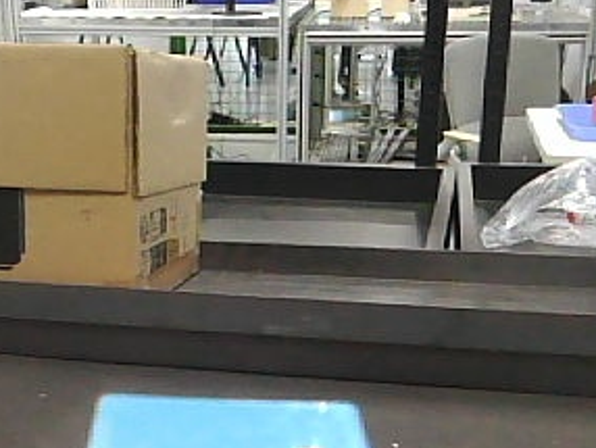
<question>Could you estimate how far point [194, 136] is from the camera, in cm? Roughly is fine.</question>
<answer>106 cm</answer>
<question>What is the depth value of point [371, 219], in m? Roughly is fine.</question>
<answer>1.59 m</answer>
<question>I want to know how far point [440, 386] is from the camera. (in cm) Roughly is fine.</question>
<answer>90 cm</answer>
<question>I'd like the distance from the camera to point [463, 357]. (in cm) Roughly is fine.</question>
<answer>89 cm</answer>
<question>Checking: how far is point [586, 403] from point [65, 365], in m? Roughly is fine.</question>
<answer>0.46 m</answer>
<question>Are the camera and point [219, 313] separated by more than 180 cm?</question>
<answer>no</answer>
